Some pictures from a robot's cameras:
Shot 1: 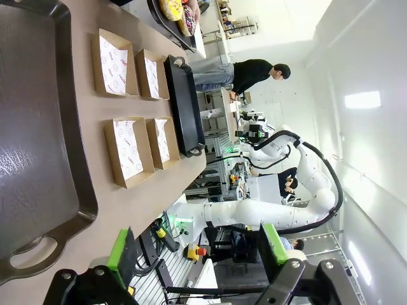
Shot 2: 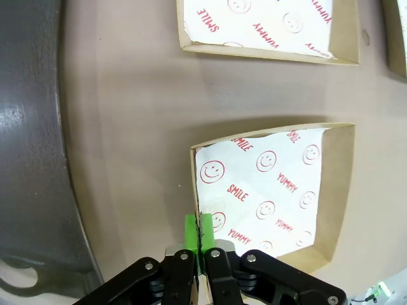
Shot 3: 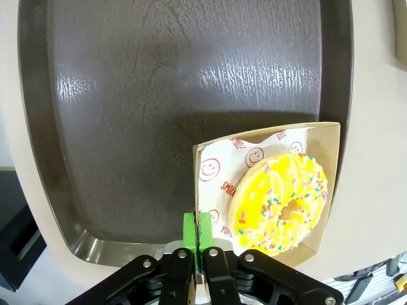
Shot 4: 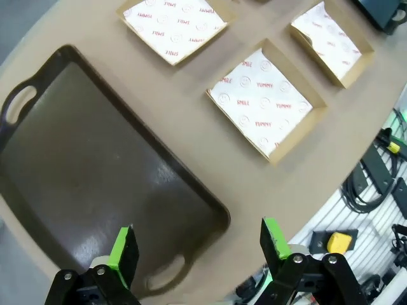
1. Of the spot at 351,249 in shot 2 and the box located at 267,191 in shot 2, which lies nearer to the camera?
box located at 267,191 in shot 2
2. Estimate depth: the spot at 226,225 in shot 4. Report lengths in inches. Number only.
12.4
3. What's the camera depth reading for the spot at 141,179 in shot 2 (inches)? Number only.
7.1
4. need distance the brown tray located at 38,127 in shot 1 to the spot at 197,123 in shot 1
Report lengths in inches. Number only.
31.8
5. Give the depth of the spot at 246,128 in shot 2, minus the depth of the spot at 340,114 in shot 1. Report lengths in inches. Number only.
-124.0
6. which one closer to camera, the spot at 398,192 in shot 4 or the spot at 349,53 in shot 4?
spot at 349,53 in shot 4
